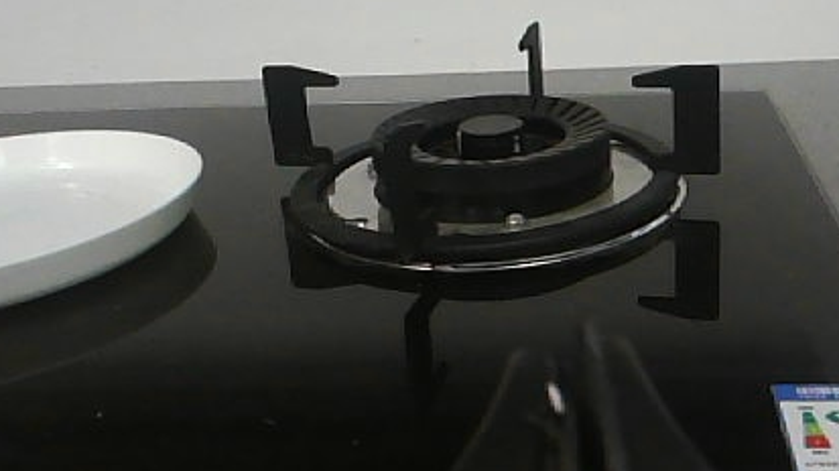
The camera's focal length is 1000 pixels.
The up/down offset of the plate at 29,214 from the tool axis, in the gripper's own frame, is 0.121 meters down.
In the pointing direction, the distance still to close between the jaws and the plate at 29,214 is 0.326 meters.
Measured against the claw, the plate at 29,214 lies left.
